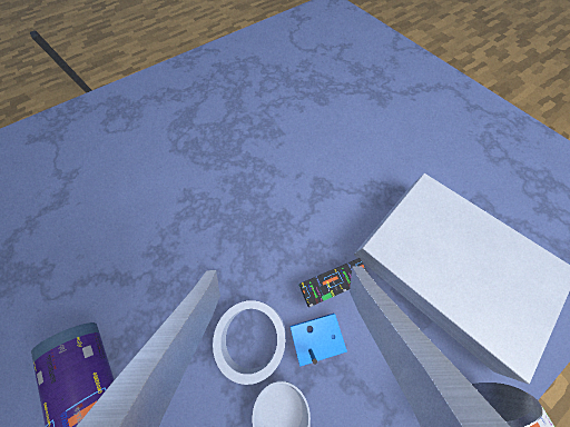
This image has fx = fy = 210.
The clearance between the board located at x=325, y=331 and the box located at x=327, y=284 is 1.8 cm.
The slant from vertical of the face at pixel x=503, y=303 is 90 degrees.
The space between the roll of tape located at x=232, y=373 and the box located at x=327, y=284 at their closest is 4.2 cm.
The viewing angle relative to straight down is 23 degrees.
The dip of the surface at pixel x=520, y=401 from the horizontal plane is 90 degrees.
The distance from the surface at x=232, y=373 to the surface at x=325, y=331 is 13.2 cm.
